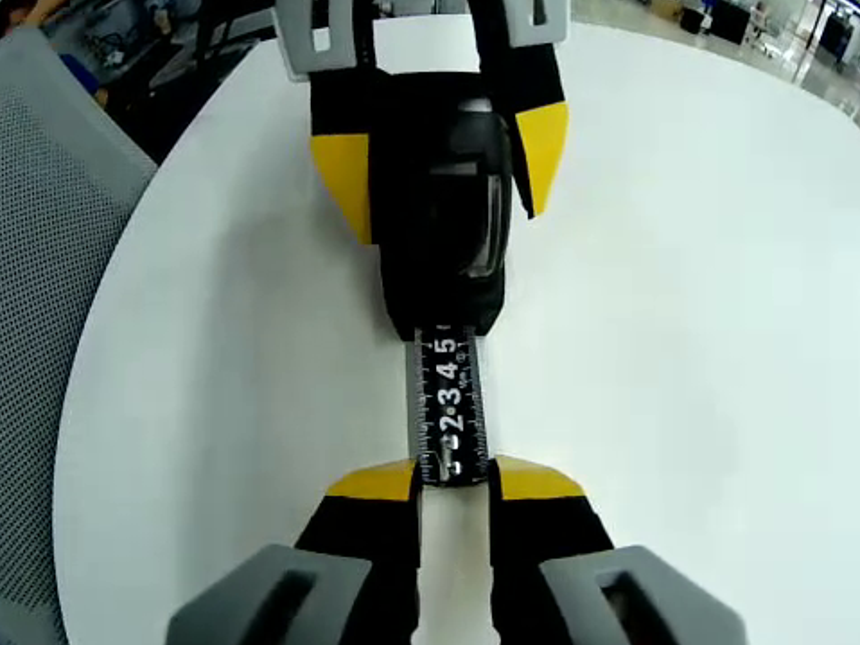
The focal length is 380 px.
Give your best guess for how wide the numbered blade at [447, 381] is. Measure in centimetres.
Something like 2.4 cm.
